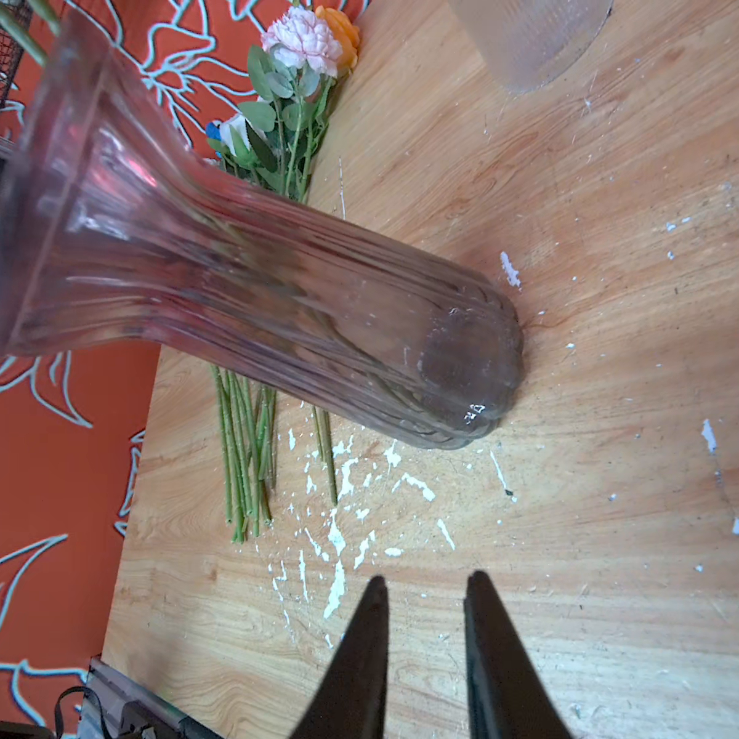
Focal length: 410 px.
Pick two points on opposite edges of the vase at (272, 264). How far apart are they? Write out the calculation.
Real size ≈ 20.1 cm
Edge pixels: (1, 180), (521, 341)
Apparent size = √((521 − 1)² + (341 − 180)²) = 544 px
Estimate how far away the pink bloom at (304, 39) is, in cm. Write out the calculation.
Real size ≈ 7.6 cm
Edge pixels: (267, 29), (341, 49)
Apparent size = √((341 − 267)² + (49 − 29)²) = 77 px
Depth = focal length × real size / apparent size = 410 × 7.6 / 77 = 40.5 cm
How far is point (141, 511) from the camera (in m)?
0.630
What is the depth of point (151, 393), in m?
0.791
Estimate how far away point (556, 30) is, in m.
0.254
